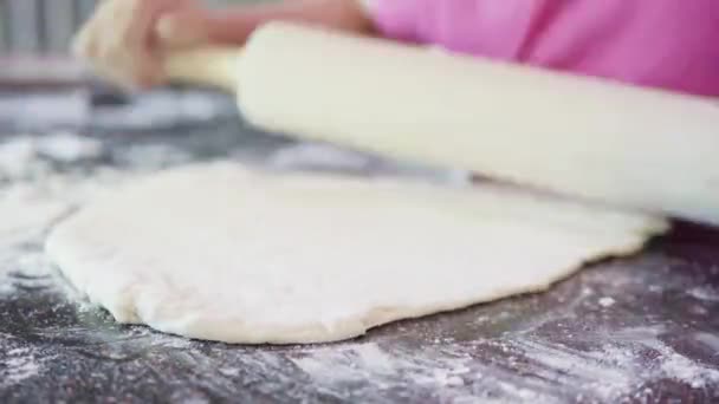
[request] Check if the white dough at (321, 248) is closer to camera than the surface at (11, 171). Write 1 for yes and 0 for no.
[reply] 1
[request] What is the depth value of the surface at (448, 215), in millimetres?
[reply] 805 mm.
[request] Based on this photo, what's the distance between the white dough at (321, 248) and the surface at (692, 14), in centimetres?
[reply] 23.2 cm.
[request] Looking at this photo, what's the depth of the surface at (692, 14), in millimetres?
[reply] 790 mm.
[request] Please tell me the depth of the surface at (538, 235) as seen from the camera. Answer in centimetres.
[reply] 77.5 cm.
